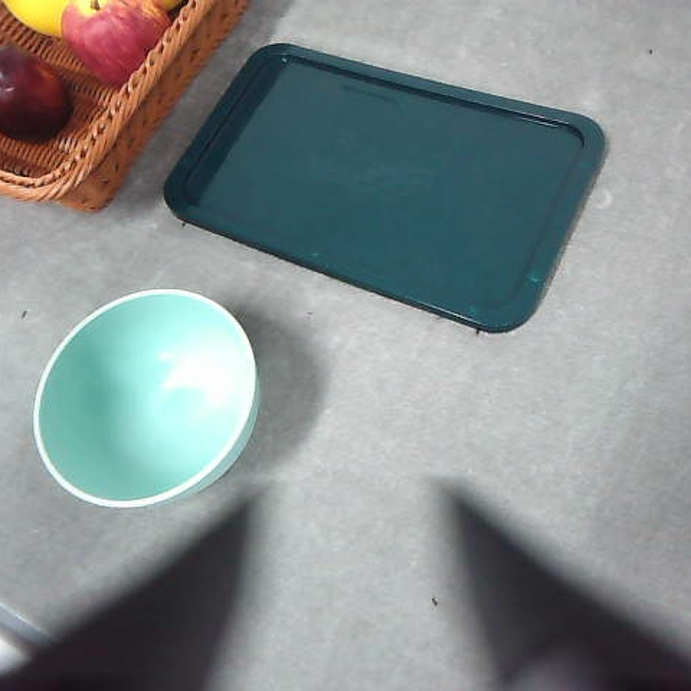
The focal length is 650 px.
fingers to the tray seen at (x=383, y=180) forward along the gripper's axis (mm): 341
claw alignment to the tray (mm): right 23, then up 17
